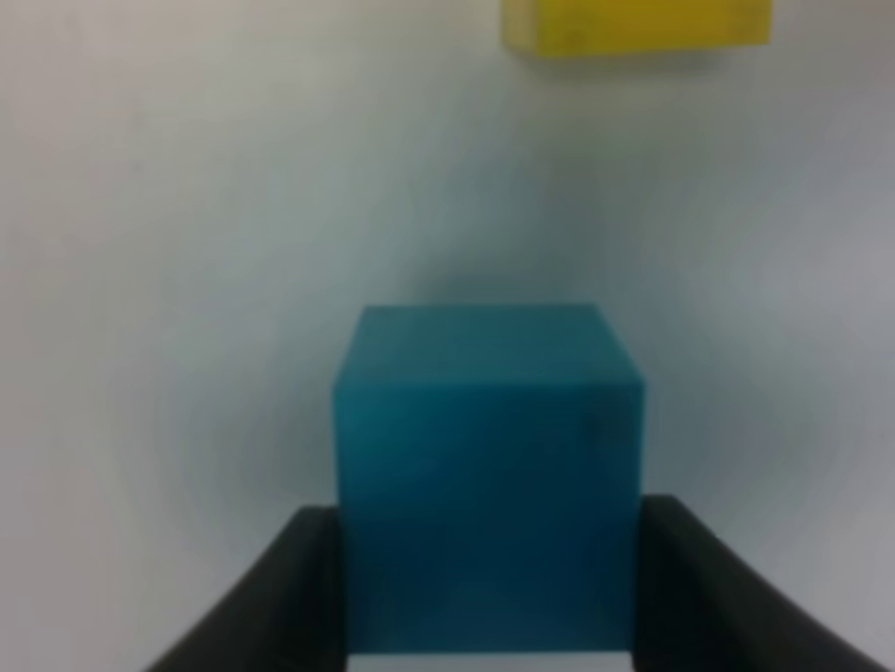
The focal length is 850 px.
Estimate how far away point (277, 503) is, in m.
0.210
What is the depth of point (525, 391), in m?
0.113
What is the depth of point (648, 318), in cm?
20.9
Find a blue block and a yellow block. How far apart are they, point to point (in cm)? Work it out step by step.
Blue block: pixel (490, 420), depth: about 11.3 cm
Yellow block: pixel (554, 28), depth: about 14.7 cm
Difference in the image plane: about 6.5 cm
Depth difference = 14.7 - 11.3 = 3.4 cm
Distance = sqrt(difference in the image plane^2 + depth difference^2) = sqrt(6.5^2 + 3.4^2) = 7.3 cm
